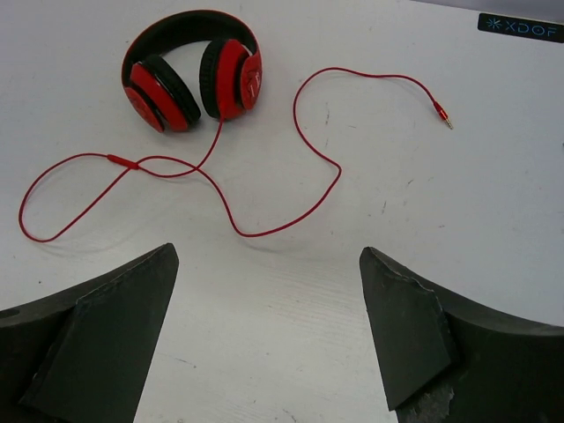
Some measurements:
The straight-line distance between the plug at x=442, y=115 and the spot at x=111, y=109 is 16.6 inches.
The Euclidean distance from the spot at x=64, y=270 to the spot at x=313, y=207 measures 11.2 inches.
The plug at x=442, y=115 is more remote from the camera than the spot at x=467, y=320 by 13.4 inches.
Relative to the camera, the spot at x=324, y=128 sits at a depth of 16.5 inches.
